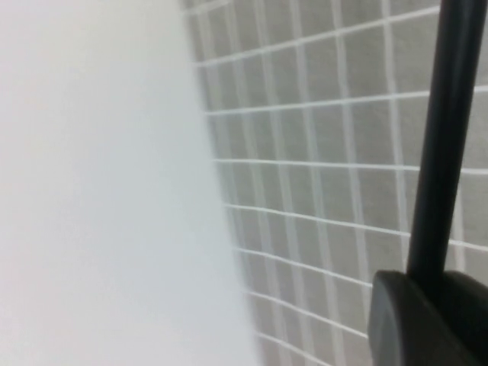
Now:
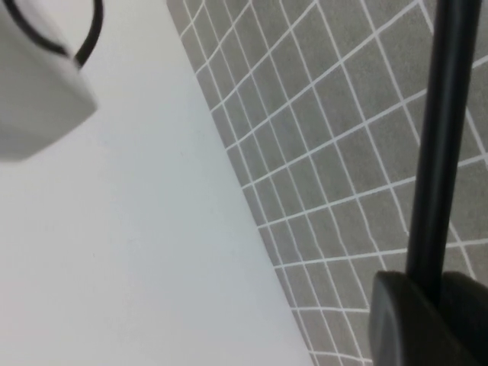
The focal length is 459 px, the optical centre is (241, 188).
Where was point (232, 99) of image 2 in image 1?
out of view
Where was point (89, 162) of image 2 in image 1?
out of view
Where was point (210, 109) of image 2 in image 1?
out of view
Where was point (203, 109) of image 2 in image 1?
out of view
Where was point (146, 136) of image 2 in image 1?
out of view
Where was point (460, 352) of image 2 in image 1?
on the gripper
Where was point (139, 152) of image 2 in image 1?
out of view
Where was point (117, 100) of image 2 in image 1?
out of view
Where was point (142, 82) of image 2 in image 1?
out of view
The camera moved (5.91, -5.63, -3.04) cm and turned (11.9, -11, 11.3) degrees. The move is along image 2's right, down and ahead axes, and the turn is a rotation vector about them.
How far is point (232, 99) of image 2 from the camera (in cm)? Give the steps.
Same point in image 1: out of view, so can't triangulate
Depth by eye: about 50.6 cm
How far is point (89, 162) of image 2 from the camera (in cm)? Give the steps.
Same point in image 1: out of view, so can't triangulate
Depth by eye: about 47.2 cm
